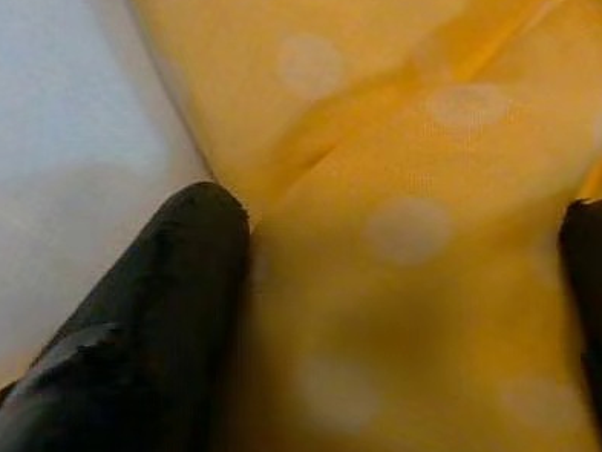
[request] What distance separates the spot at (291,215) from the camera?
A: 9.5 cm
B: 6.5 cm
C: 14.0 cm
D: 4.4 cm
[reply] A
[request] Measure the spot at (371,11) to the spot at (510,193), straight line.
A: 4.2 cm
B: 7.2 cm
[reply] A
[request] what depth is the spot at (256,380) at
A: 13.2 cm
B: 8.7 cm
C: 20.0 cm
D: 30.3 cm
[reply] B
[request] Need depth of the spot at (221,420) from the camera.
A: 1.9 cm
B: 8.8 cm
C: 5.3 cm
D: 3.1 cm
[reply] B
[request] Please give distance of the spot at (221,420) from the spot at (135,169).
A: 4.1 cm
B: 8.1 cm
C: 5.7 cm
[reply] A
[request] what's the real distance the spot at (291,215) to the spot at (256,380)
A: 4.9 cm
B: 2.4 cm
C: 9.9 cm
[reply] B
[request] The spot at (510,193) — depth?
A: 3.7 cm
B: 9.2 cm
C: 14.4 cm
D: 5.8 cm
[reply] B
